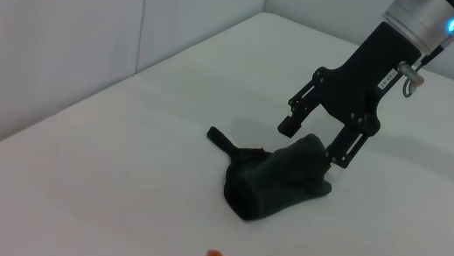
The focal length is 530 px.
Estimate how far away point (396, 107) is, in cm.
74.7
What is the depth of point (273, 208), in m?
0.483
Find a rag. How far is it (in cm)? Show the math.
Pixel: (277, 179)
Edge pixels: (225, 176), (325, 148)
Size in the image = sqrt((325 - 225)^2 + (176 - 148)^2) = 104 px
Actual size ≈ 10.3 cm
Depth = focal length * actual size / size in the image = 530 * 10.3 / 104 = 52.5 cm
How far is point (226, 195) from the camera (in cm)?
48.9
